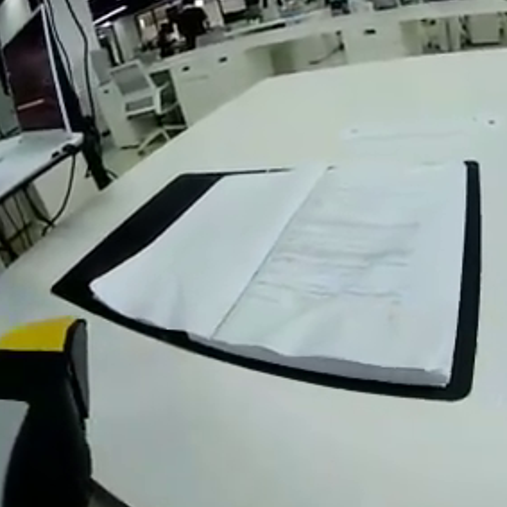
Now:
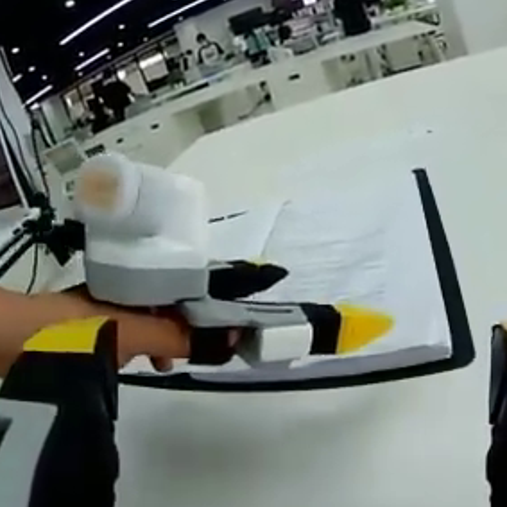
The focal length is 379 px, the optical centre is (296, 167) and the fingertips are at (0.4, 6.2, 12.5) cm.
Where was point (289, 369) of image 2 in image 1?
[289, 357]
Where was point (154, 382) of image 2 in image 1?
[154, 333]
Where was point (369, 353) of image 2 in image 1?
[367, 362]
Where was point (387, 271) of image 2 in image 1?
[411, 272]
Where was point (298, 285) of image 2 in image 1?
[316, 265]
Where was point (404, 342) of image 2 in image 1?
[403, 359]
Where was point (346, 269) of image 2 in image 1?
[370, 259]
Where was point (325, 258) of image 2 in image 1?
[352, 241]
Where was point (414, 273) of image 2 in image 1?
[436, 282]
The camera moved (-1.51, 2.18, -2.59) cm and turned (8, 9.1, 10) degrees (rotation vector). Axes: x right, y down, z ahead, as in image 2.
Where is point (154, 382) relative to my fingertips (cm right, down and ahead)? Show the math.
Match in image 1: (154, 333)
Lens distortion: too large to triangulate
Depth ≈ 28.9 cm
Right of the camera ≈ -12.9 cm
Down from the camera ≈ 19.6 cm
From the fingertips = (right, down, depth) − fingertips = (-12.9, 19.6, 28.9) − (0.4, 6.2, 12.5) = (-13.3, 13.4, 16.4) cm
If I closed now, would that point be between the fingertips? no
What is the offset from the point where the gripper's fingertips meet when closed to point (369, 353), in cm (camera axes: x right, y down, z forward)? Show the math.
Match in image 1: (367, 362)
Lens distortion: significant, but it mostly cancels in the depth
Corrected for the turn = (367, 362) rotated by (-8, -9.1, -10) degrees = (349, 417)
Disparity in y = 417 − 353 = 64 px
Pixels from centre = 417 − 167 = 250 px
Depth = (focal length × move down − pixels from centre × move ahead) ÷ disparity = (379 × 2.18 − 250 × (-2.59)) ÷ 64 = (826.22 − (-647.5)) ÷ 64 = 1473.72 ÷ 64 = 23.0 cm
Right of the camera ≈ 4.9 cm
Down from the camera ≈ 12.5 cm
From the fingertips = (right, down, depth) − fingertips = (4.9, 12.5, 23.0) − (0.4, 6.2, 12.5) = (4.5, 6.3, 10.5) cm
If I closed now, would that point be between the fingertips? no
